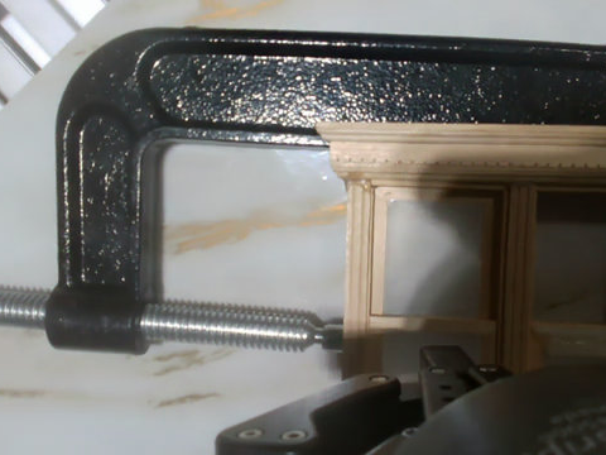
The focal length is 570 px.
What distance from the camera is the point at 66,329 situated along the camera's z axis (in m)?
0.245

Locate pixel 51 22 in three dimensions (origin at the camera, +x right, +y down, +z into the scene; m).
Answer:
(-0.108, -0.089, 0.257)

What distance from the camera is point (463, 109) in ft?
0.752

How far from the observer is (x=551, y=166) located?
8.28 inches

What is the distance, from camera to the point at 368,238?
0.227 metres

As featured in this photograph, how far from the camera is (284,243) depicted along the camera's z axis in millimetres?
257

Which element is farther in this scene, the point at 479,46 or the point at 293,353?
the point at 293,353

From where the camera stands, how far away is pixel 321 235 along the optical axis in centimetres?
25.5

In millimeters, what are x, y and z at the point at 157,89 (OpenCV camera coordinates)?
(-60, -57, 241)

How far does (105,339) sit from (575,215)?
20.6cm

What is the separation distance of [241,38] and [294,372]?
0.147 meters

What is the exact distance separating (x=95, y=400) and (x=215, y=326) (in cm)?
7.6

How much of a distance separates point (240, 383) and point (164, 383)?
35 millimetres

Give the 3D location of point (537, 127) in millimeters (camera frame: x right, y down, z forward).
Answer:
(87, -37, 207)

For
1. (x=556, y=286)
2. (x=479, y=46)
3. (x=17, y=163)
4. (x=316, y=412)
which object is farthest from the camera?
(x=17, y=163)

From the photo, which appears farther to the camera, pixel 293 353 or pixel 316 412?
pixel 293 353

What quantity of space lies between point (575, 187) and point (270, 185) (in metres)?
0.126

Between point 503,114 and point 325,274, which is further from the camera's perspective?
point 325,274

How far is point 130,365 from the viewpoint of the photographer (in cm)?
27.1

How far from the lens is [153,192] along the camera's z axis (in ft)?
0.838

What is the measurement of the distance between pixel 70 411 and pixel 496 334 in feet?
0.650

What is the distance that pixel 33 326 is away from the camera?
0.838 feet

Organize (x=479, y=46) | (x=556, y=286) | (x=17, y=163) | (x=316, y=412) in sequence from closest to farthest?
(x=316, y=412) → (x=479, y=46) → (x=556, y=286) → (x=17, y=163)
